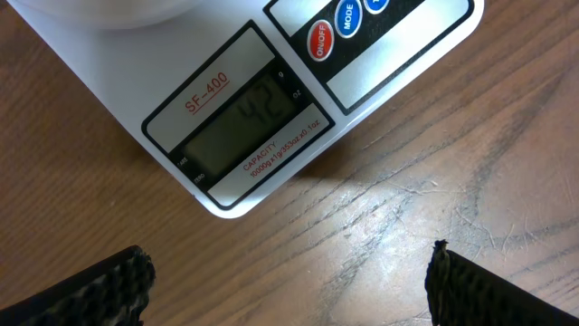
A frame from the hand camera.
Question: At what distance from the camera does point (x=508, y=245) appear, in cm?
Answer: 15.5 centimetres

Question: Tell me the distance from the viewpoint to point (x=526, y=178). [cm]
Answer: 14.7 centimetres

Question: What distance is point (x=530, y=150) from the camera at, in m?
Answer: 0.144 metres

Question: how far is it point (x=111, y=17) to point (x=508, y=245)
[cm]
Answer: 21.5 centimetres

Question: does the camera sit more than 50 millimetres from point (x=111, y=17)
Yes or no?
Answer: yes

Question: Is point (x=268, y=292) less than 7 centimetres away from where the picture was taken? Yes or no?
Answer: no

